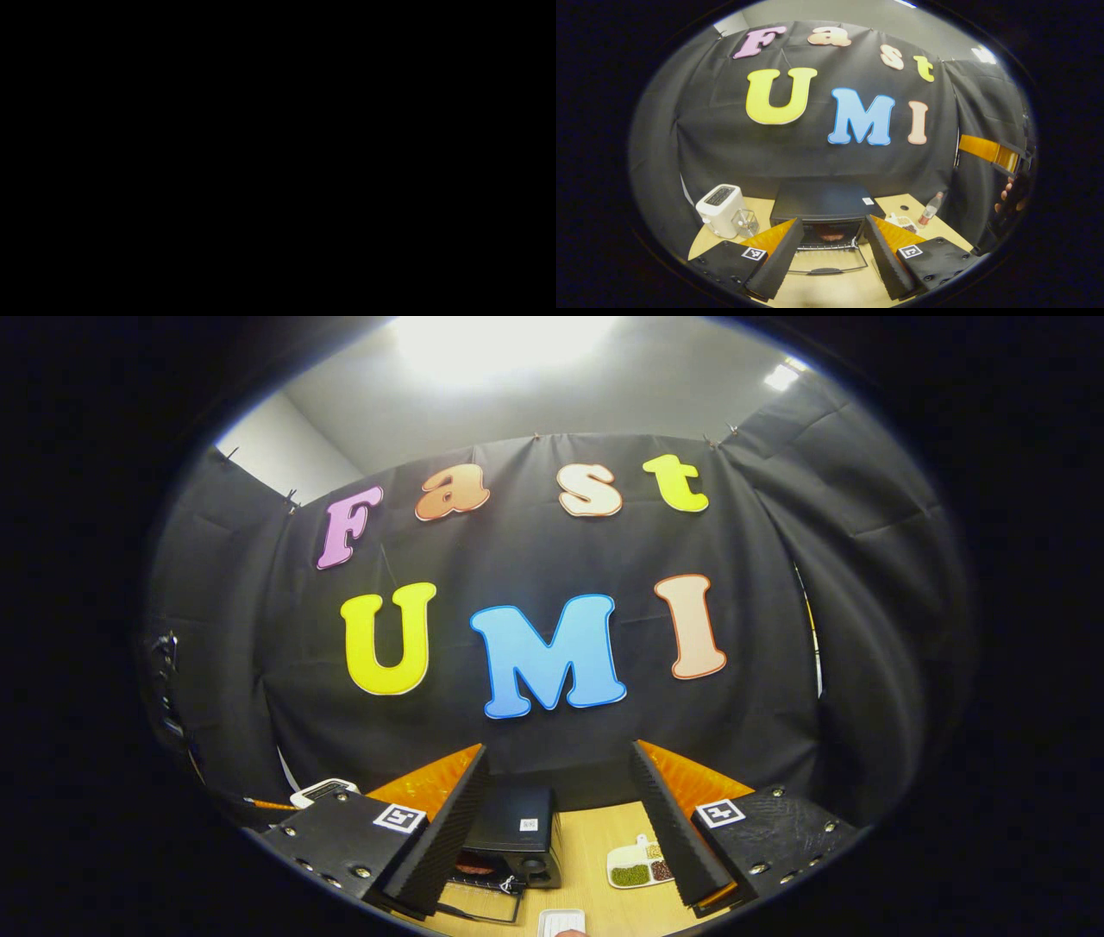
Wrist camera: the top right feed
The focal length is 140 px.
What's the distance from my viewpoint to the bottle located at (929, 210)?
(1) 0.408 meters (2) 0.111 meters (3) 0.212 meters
(1) 0.408 meters
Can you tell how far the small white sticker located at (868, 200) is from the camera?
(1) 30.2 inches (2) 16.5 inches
(2) 16.5 inches
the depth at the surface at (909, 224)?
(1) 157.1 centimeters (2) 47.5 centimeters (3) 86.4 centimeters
(2) 47.5 centimeters
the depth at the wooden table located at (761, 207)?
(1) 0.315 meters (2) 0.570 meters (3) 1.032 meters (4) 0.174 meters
(2) 0.570 meters
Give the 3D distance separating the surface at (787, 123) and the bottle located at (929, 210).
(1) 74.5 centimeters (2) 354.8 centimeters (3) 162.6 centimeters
(1) 74.5 centimeters
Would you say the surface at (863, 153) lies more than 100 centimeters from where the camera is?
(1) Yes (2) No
(2) No
